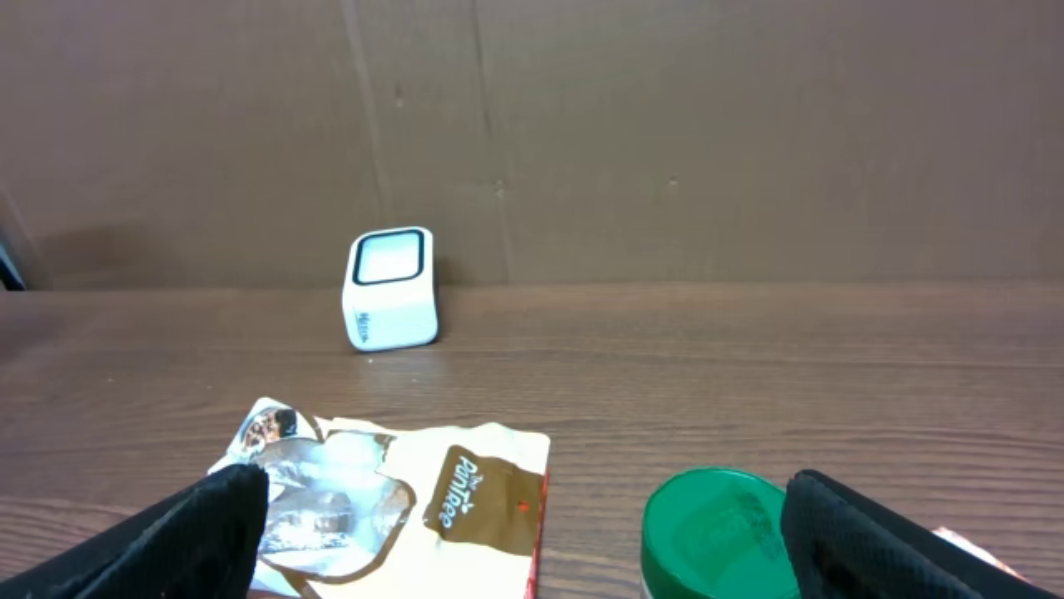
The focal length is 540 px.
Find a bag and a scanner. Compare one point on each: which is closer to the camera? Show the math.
Bag: pixel (399, 490), depth ≈ 32.7 cm
Scanner: pixel (394, 290), depth ≈ 51.8 cm
Compare the depths: 32.7 < 51.8
Closer to the camera: bag
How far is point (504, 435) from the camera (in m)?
0.387
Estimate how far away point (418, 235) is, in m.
0.578
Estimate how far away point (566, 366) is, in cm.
47.9
